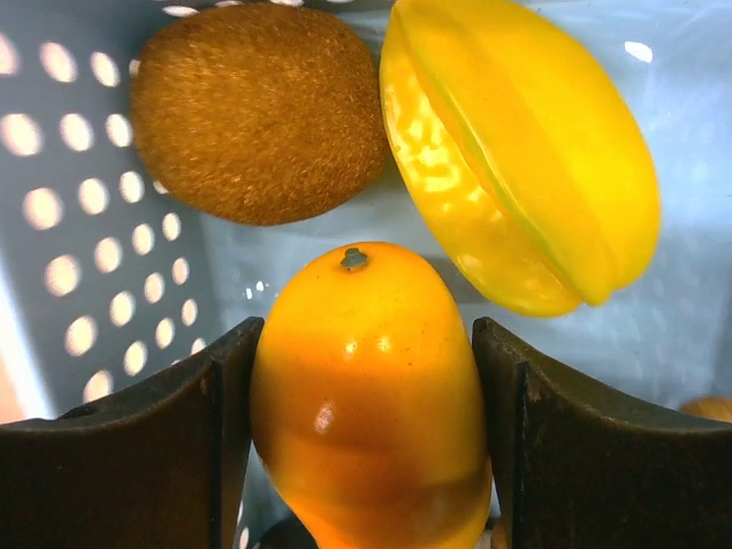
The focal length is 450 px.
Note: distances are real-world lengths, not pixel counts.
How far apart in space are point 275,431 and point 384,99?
0.083 meters

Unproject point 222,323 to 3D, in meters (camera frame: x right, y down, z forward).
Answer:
(-0.052, 0.018, 0.165)

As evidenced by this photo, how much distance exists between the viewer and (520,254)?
111 millimetres

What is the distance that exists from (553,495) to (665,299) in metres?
0.117

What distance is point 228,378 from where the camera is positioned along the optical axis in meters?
0.098

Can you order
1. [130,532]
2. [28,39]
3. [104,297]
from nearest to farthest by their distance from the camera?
[130,532], [28,39], [104,297]

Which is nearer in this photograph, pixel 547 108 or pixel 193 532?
pixel 193 532

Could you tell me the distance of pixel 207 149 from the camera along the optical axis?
0.108 meters

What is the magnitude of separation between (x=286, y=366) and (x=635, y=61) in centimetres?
13.5

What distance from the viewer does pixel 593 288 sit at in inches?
4.23

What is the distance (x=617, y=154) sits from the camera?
0.348ft

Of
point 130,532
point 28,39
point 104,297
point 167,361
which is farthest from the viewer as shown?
point 167,361

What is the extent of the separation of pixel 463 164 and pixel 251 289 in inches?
3.66

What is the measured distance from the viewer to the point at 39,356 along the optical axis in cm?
9.0

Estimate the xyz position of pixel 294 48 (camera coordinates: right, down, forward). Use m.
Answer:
(-0.016, -0.051, 0.102)

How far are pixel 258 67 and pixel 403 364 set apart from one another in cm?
7.4

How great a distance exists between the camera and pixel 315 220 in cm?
15.7

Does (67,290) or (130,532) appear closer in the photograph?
(130,532)

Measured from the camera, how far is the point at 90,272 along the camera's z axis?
0.102 meters

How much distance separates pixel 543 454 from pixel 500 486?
34mm

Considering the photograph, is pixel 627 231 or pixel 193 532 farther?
pixel 627 231

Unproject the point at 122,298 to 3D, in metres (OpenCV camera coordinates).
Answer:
(-0.060, 0.006, 0.112)

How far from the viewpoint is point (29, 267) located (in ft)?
0.288
